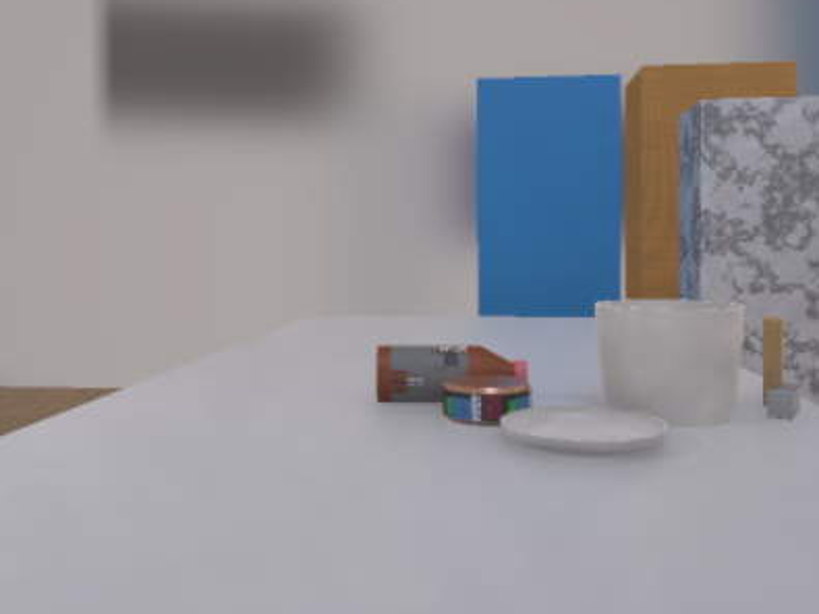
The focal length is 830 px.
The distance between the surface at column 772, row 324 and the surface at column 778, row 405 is 97 mm.
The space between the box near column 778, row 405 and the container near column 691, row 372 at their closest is 28 mm.
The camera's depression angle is 4°.
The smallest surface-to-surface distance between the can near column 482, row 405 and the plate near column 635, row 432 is 6 mm.
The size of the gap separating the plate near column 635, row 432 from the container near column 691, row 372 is 19 mm.
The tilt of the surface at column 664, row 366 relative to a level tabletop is 84°.
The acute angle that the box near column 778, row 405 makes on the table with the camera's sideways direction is 58°.
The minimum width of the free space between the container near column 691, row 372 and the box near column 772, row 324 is 50 mm.
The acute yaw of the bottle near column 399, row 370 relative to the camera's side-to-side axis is 1°.
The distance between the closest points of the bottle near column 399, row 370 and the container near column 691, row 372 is 74 mm.
